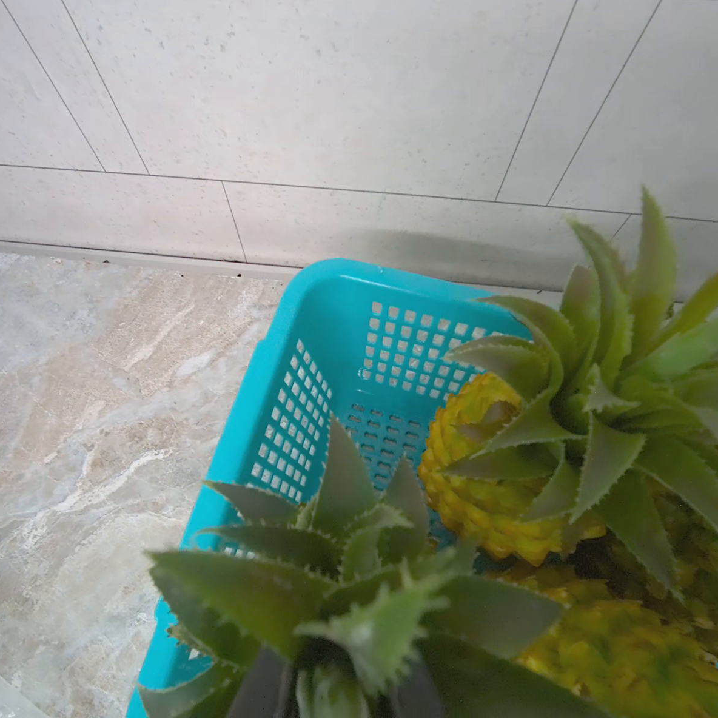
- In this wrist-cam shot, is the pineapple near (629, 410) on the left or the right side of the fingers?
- right
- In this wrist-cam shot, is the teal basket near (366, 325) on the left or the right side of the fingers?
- right
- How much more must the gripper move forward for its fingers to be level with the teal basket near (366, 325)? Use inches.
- 7.8 in
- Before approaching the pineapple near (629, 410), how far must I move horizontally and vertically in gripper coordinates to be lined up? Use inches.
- 3.5 in to the right, then 0.9 in up
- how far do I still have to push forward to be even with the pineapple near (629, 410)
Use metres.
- 0.045 m
